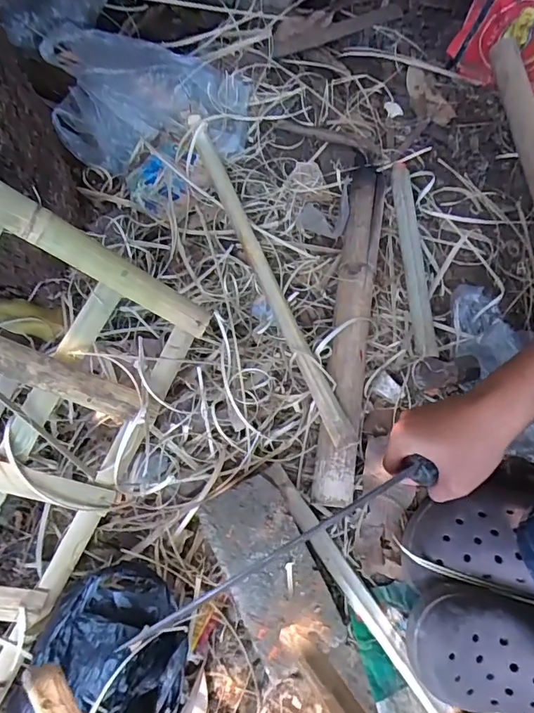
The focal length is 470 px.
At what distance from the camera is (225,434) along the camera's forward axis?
529 mm

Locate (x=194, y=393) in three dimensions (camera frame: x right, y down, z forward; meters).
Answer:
(-0.082, 0.042, 0.533)

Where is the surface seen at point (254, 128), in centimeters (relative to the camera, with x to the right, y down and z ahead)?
(-1.7, -32.4, 66.8)

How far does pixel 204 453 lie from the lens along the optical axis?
52.8cm

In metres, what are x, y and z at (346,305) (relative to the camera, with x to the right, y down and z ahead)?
(0.091, -0.058, 0.539)

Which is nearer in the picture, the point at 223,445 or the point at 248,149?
the point at 223,445

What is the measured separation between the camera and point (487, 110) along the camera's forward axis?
696 millimetres

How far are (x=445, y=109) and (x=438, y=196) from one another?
0.455ft

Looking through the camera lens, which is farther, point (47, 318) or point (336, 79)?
point (336, 79)

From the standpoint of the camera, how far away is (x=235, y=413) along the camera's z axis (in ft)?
1.656

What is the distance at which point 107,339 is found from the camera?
1.744ft

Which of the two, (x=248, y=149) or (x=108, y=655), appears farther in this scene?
(x=248, y=149)

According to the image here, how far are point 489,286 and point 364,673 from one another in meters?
0.471

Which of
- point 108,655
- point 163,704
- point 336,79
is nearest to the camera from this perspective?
point 163,704

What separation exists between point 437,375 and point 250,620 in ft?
1.076

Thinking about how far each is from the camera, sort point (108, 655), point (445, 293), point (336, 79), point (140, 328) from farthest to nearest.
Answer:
point (336, 79) > point (445, 293) > point (140, 328) > point (108, 655)

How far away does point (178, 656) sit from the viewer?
1.372 ft

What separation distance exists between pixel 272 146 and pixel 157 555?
0.544m

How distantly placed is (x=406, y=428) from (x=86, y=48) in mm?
590

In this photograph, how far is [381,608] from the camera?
0.490 meters

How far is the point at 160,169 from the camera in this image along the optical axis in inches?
24.45

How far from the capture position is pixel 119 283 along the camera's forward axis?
1.389 ft

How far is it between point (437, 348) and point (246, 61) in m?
0.491
